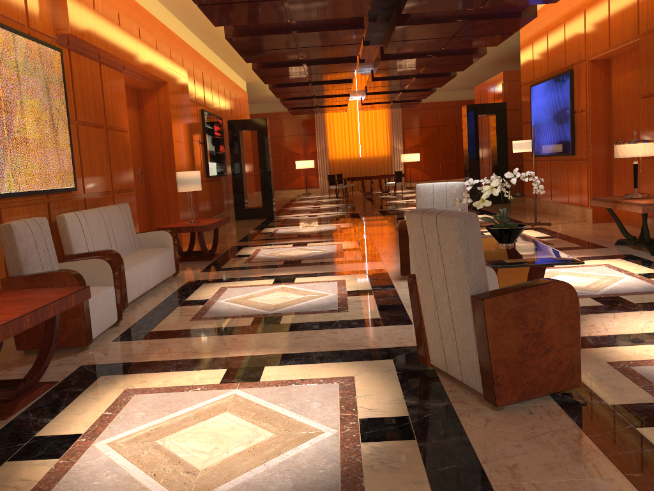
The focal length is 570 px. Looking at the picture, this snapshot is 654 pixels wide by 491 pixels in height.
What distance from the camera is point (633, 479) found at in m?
2.10

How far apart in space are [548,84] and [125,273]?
8585 millimetres

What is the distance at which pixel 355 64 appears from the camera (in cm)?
1177

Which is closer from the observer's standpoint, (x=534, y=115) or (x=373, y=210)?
(x=534, y=115)

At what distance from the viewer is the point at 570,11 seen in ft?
31.6

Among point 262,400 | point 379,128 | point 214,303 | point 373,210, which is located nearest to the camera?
point 262,400

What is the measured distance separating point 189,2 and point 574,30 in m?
6.56

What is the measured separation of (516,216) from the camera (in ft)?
36.5

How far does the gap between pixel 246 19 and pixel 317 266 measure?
3.54m

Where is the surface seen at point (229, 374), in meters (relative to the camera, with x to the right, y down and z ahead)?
(-0.59, 0.92, 3.44)

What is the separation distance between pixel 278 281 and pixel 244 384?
116 inches

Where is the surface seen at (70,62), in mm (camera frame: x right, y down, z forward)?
(-2772, -1726, 6117)

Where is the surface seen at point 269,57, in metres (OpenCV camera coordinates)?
(-1.07, -3.06, 10.51)

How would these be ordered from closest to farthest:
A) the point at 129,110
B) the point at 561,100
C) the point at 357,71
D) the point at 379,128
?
the point at 129,110 < the point at 561,100 < the point at 357,71 < the point at 379,128

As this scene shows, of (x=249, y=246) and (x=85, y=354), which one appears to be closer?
(x=85, y=354)

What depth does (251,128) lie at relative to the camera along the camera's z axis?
1405 centimetres

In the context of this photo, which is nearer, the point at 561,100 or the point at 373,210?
the point at 561,100

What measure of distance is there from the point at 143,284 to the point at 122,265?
20.5 inches

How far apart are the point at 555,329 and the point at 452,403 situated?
2.06 ft

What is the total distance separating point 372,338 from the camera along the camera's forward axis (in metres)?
3.98

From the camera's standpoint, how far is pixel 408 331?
4.09 metres

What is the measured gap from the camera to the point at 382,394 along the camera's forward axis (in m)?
3.01

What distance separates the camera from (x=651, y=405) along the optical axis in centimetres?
269
